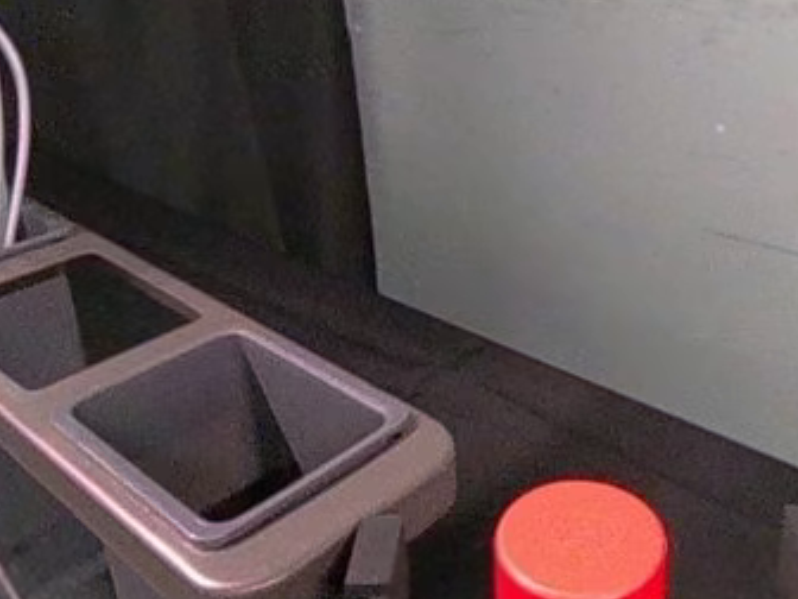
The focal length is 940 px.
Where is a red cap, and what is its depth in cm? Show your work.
Location: (583, 550)
Edges: (495, 590), (666, 590)
Size in the image = 666 - 495 = 171 px
Actual size ≈ 2.8 cm
Depth = focal length * actual size / size in the image = 940 * 2.8 / 171 = 15.4 cm
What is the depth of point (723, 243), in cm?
77.8
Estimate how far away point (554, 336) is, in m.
0.937
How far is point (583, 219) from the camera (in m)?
0.863
